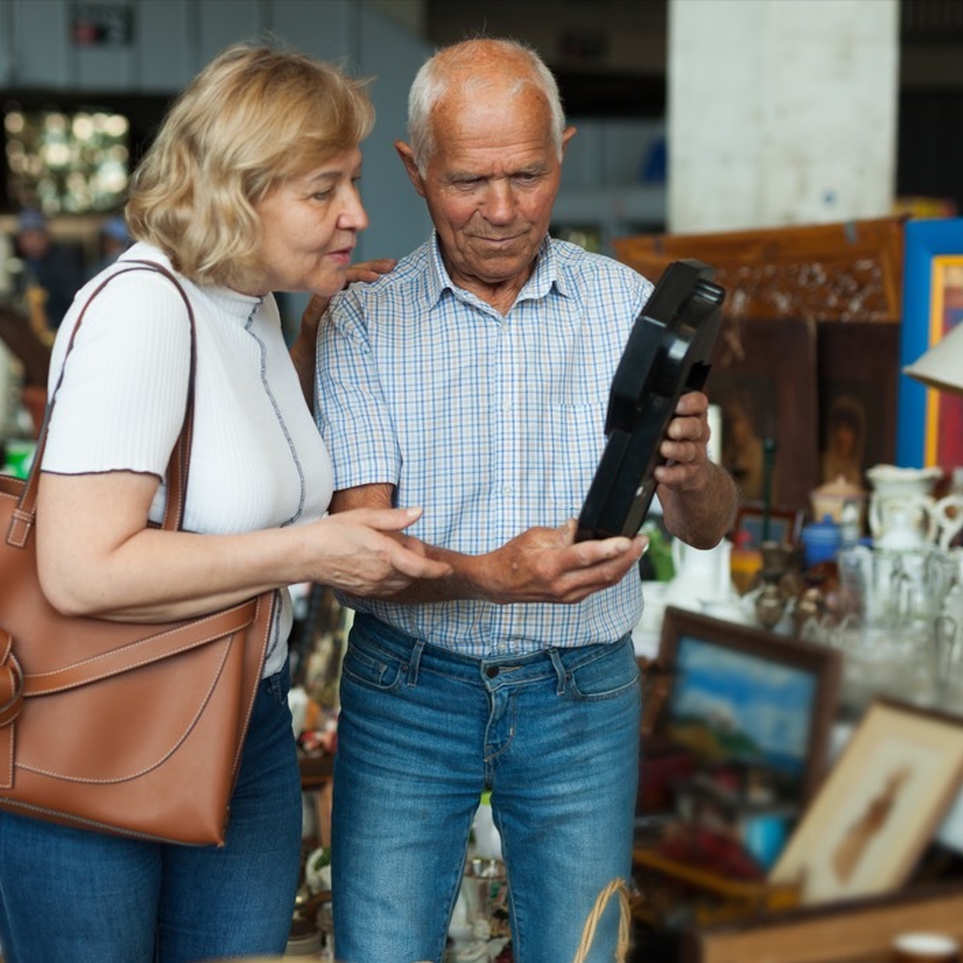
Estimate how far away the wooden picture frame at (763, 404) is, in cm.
356.6
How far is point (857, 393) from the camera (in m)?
3.490
